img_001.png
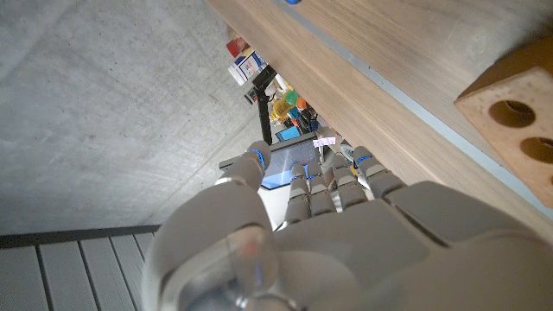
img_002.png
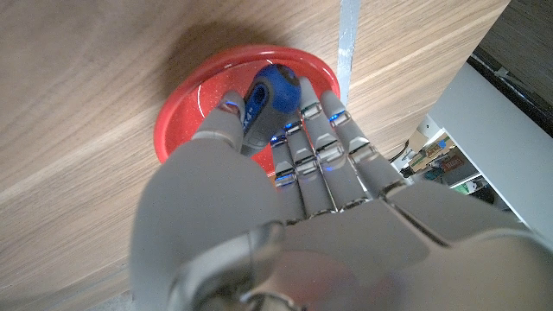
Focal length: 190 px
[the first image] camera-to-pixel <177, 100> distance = 117 centimetres
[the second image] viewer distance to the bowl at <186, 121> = 18 centimetres
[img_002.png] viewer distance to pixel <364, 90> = 27 centimetres
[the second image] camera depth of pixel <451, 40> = 25 centimetres
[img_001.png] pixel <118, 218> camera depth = 154 centimetres
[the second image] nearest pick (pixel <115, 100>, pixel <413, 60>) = pixel <115, 100>
